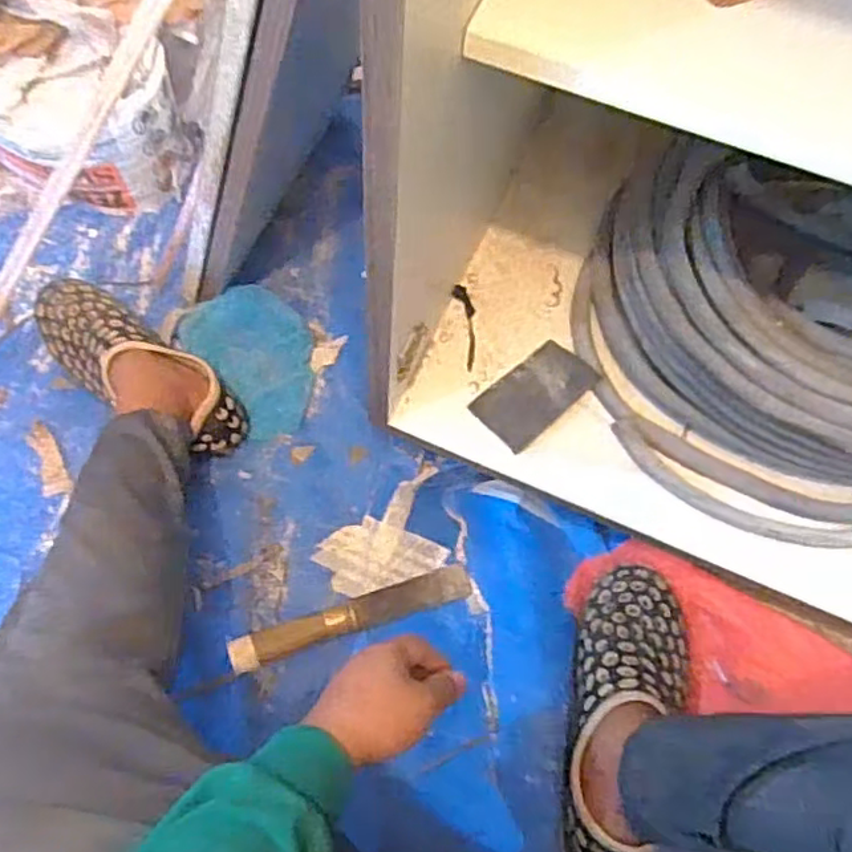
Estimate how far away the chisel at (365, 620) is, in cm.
76.1
